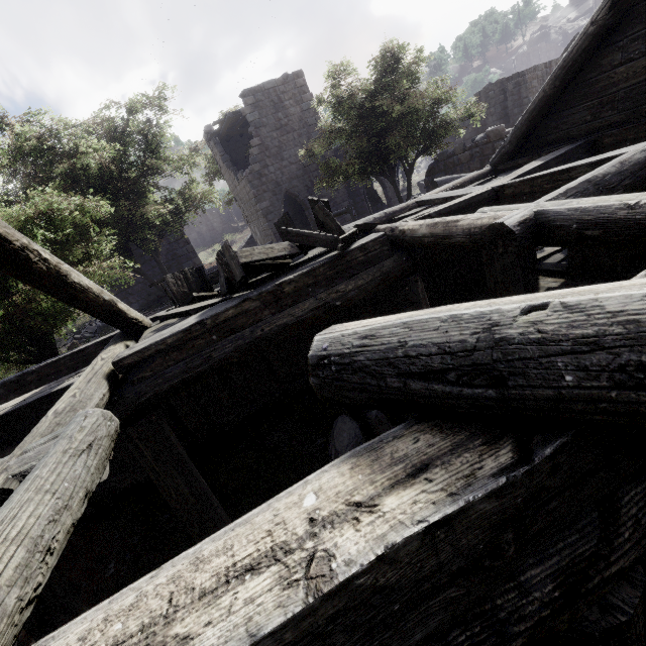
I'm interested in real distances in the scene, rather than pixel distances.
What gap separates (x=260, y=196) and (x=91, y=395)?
18411mm

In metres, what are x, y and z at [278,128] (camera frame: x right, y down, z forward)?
(-2.71, -11.74, 19.52)

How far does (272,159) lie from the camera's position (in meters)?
19.7

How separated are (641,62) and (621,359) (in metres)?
7.47

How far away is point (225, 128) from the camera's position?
20.2 metres

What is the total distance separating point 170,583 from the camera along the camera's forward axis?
103 centimetres

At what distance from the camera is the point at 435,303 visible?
355 inches

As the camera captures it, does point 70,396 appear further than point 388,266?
No

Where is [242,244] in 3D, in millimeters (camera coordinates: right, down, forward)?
(-8695, -8477, 35000)

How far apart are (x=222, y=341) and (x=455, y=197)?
5.25 m

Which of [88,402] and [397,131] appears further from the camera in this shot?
[397,131]

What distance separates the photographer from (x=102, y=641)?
3.10 ft

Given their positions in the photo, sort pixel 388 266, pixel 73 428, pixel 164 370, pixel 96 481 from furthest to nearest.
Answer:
pixel 388 266 > pixel 164 370 > pixel 73 428 > pixel 96 481

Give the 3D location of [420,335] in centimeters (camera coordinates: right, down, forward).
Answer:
(38, 5, 125)

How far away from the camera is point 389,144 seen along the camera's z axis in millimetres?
14180

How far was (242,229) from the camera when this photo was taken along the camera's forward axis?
53.2m

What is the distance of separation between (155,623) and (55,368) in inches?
274

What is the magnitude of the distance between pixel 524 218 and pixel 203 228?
177ft

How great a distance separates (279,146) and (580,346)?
22.0m

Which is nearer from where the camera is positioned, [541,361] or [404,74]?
[541,361]

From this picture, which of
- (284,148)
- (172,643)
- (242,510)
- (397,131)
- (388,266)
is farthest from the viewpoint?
(284,148)

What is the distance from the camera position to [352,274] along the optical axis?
5.07 metres

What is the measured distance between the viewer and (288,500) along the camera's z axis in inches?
45.7
